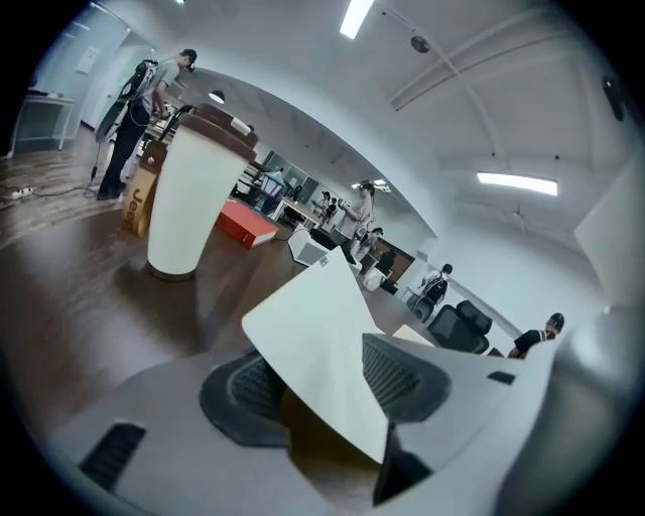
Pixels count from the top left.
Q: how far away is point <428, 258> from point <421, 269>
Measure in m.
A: 0.317m.
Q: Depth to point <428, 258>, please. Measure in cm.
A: 317.6cm.
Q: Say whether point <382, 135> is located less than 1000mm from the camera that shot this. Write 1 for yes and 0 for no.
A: 0
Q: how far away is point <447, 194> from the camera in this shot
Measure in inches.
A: 108.9in.
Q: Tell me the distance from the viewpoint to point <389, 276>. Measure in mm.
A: 4010mm.
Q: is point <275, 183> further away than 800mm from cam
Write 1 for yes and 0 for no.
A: 0
